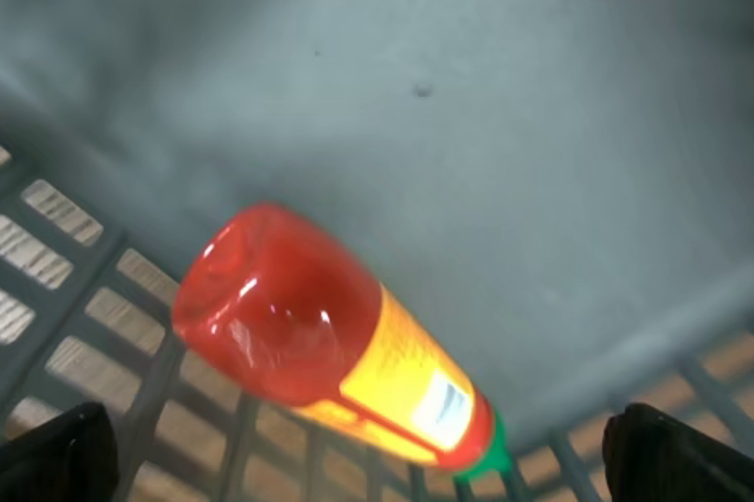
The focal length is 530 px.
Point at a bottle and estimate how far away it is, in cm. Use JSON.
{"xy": [293, 320], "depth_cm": 16.5}
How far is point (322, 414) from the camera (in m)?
0.184
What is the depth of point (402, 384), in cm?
18.8
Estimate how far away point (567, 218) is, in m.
0.216
